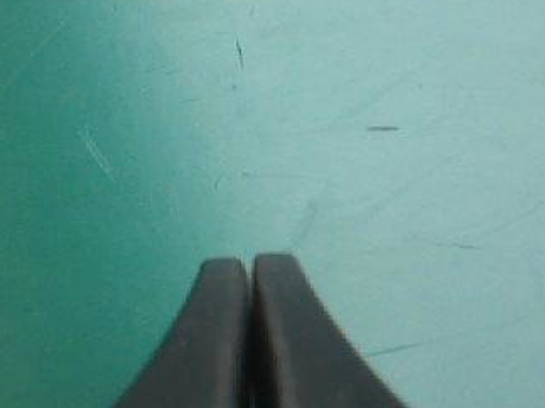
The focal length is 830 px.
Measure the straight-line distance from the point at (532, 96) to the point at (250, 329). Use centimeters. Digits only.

17.6

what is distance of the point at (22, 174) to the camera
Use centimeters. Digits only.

25.0

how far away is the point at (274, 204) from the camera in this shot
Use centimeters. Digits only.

24.4

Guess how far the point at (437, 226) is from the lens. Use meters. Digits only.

0.240

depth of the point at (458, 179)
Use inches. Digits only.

9.6

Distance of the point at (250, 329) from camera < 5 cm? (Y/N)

N

